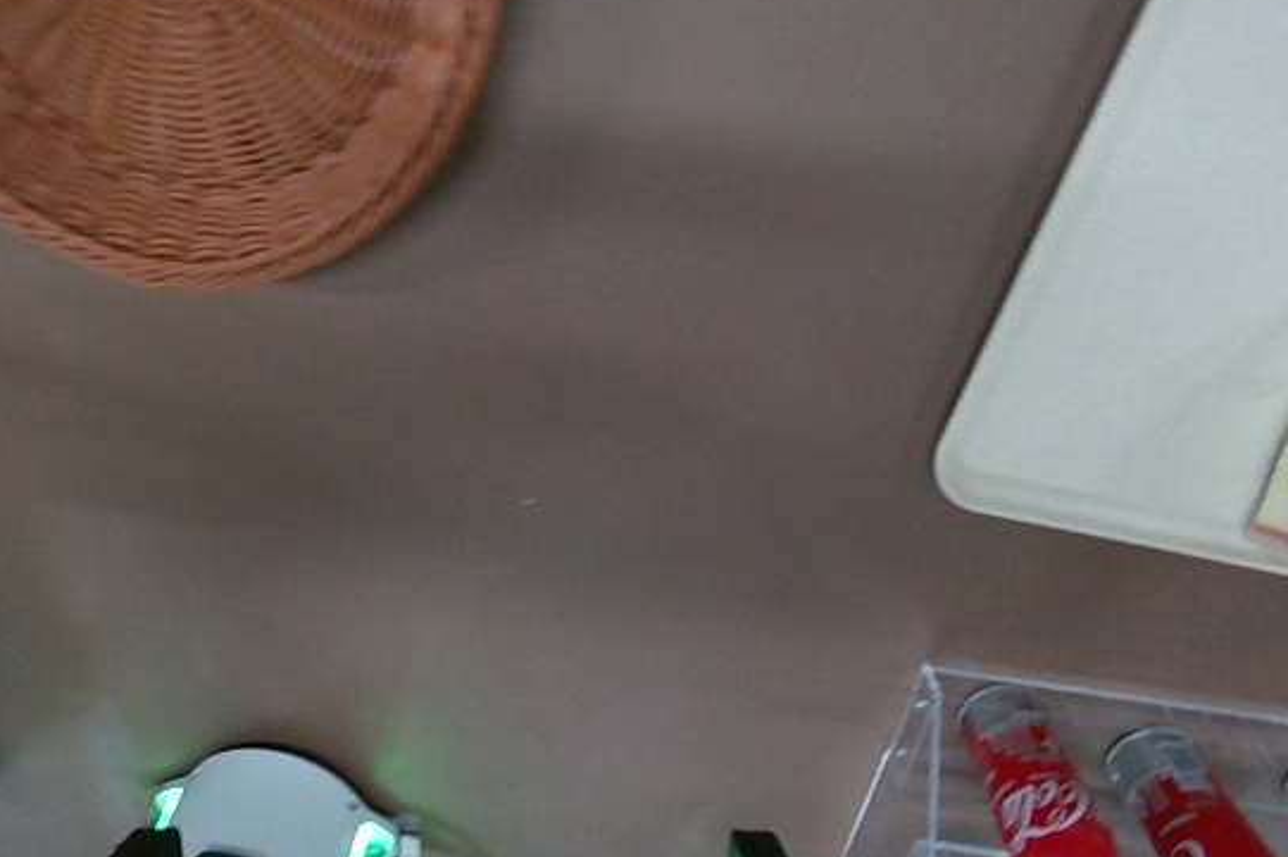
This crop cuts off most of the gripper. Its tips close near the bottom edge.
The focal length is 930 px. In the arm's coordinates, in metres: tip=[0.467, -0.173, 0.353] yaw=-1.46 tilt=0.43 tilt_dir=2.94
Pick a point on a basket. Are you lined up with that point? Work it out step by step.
Basket: at (179, 124)
Spot straight below the gripper: (602, 270)
Offset right in the image: about -0.197 m
Offset up in the image: about 0.067 m
Image right, in the arm's axes = (cos(yaw), sin(yaw)) = (cos(-1.46), sin(-1.46)) = (0.111, -0.994)
Image up, in the arm's axes = (-sin(yaw), cos(yaw)) = (0.994, 0.111)
Move = offset right * image right + offset up * image up = -0.197 * (0.111, -0.994) + 0.067 * (0.994, 0.111) = (0.045, 0.203) m
Target = tip + move = (0.467, -0.173) + (0.045, 0.203) = (0.512, 0.030) m
Distance to move = sqrt(0.045^2 + 0.203^2) = 0.208 m
Lined up (within 0.02 m)? 0.208 >= 0.02, so no
